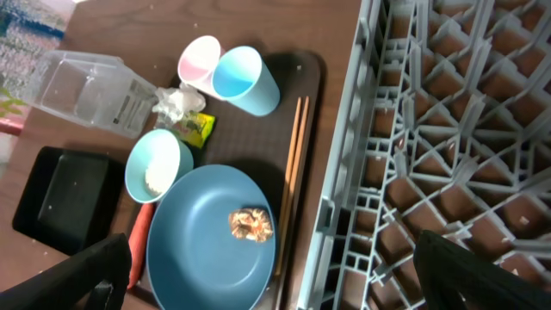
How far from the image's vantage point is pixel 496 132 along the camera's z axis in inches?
10.93

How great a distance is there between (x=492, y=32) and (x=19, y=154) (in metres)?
1.05

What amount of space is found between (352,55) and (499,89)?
0.17 metres

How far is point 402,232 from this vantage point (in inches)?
3.60

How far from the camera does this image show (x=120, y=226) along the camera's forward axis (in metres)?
0.50

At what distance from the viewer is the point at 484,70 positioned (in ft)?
1.00

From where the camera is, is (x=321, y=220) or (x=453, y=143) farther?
(x=453, y=143)

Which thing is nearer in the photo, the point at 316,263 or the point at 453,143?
the point at 316,263

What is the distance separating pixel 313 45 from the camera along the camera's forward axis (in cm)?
42.6

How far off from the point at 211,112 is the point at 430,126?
329mm

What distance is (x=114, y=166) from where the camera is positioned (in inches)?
20.19

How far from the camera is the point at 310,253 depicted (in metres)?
0.24

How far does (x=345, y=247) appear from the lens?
1.021ft

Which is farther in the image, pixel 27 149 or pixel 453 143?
pixel 27 149

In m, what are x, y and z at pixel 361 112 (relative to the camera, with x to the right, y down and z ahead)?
(0.097, -0.045, 0.306)

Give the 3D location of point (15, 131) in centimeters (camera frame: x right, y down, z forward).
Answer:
(-75.1, -6.5, 80.9)

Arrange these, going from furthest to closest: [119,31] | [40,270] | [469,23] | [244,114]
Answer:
[119,31]
[40,270]
[244,114]
[469,23]

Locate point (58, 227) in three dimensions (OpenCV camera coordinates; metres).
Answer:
(-0.448, 0.155, 0.580)

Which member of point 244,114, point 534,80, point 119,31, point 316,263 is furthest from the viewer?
point 119,31

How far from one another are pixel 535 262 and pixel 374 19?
0.28 metres

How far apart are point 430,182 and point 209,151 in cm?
31.5

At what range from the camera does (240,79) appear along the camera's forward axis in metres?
0.40

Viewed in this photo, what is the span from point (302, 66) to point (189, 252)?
0.32 m
